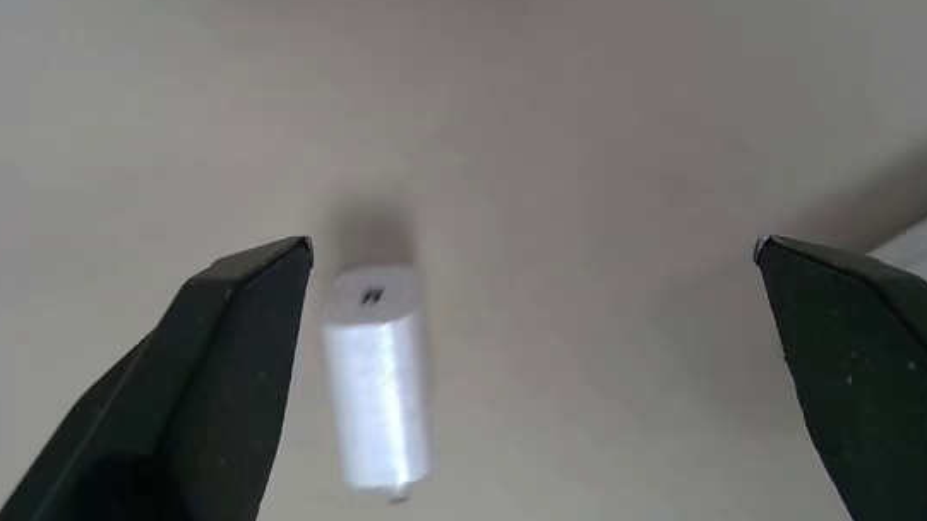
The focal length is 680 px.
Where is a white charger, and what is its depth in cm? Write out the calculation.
Position in the image: (374, 314)
Opposite edges: (368, 268), (382, 490)
Size in the image = sqrt((382 - 368)^2 + (490 - 268)^2) = 222 px
True size: about 5.8 cm
Distance from the camera = focal length * true size / size in the image = 680 * 5.8 / 222 = 17.8 cm
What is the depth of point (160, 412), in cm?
6.0
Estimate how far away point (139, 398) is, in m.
0.061
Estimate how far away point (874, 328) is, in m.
0.074
